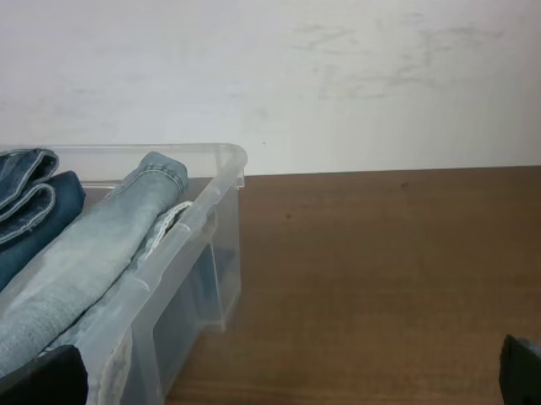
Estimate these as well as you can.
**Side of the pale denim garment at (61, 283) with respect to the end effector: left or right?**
left

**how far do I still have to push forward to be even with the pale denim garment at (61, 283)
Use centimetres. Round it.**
12 centimetres

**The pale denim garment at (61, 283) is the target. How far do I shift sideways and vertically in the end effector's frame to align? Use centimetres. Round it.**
12 centimetres left, 6 centimetres down

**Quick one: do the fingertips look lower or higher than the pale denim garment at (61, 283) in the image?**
lower

